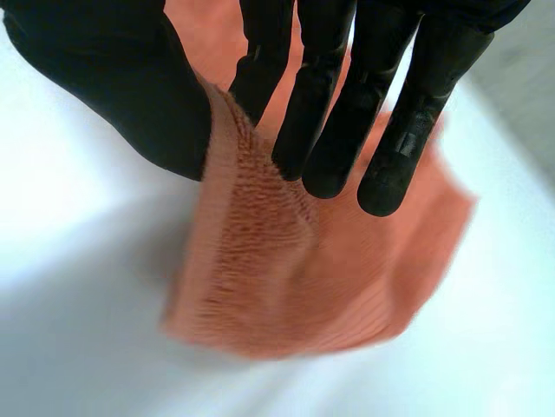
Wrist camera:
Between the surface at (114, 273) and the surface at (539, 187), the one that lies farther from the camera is the surface at (539, 187).
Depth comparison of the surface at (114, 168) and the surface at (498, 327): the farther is the surface at (498, 327).
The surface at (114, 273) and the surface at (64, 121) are 100 mm apart.
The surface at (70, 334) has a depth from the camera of 177 mm.
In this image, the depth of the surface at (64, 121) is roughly 210 mm.
